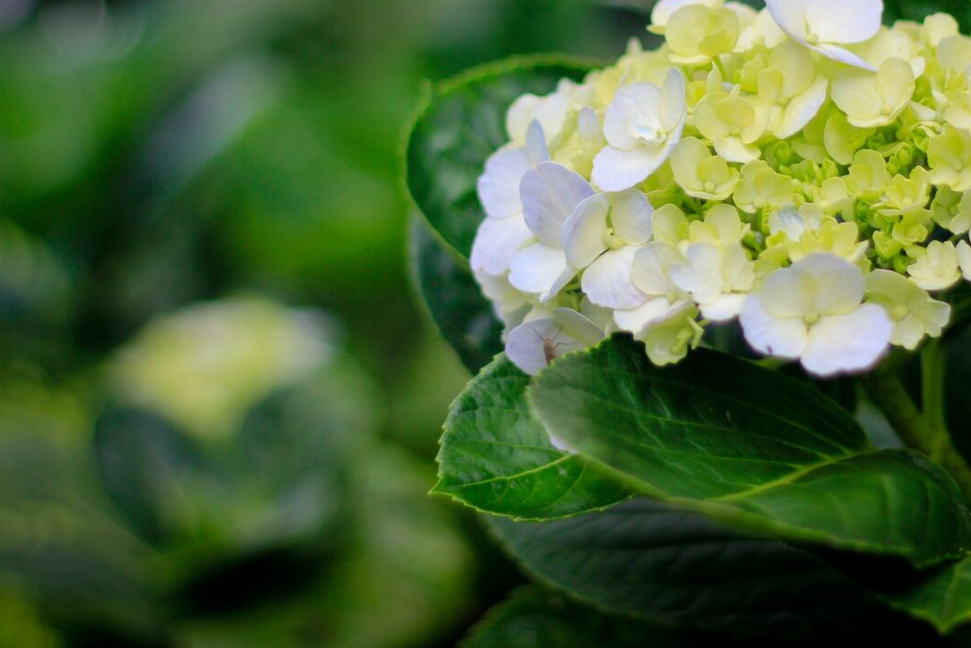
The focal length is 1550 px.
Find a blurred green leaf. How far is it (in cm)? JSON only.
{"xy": [684, 570], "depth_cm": 31.5}
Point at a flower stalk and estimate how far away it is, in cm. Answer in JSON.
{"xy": [934, 440], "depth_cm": 28.5}
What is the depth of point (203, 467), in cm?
51.9
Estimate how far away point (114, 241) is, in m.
0.730
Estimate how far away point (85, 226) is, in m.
0.728
